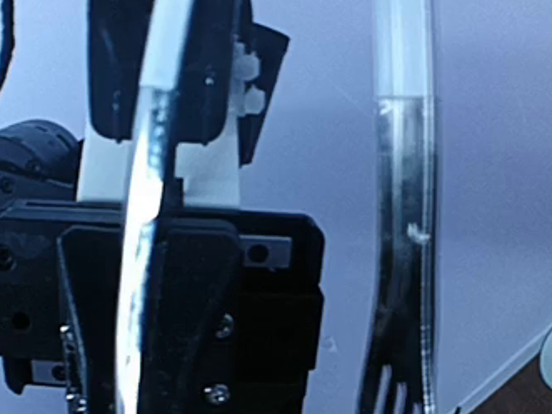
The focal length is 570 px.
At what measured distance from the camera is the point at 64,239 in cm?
13.3

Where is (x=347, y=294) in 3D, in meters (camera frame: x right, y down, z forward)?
(0.070, 0.085, 0.543)

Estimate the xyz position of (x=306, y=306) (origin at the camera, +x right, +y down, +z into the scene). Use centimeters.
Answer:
(0.9, 3.0, 16.9)

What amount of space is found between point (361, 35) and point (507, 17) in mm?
161

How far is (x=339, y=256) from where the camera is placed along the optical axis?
0.53 metres

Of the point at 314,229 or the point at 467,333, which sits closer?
the point at 314,229

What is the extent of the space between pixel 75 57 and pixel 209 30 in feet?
1.25

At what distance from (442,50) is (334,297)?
0.26 m

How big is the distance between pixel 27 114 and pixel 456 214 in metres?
0.42

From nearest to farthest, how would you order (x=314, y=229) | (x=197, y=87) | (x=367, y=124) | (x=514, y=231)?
(x=197, y=87), (x=314, y=229), (x=367, y=124), (x=514, y=231)

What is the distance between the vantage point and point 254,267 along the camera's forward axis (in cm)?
16.8

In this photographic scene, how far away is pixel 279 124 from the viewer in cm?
50.0

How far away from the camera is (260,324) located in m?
0.17

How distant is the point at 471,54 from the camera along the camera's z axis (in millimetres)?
518

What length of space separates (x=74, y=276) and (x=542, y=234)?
554 millimetres

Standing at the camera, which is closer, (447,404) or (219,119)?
(219,119)

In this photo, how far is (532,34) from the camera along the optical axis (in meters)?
0.52

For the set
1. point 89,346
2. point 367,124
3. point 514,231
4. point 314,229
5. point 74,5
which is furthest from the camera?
point 514,231

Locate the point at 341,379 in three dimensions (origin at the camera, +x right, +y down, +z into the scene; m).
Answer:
(0.066, 0.177, 0.561)

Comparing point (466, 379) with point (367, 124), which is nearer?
point (367, 124)

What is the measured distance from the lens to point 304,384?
17.1cm

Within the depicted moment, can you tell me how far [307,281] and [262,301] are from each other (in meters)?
0.01

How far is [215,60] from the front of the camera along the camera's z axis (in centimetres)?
13.3
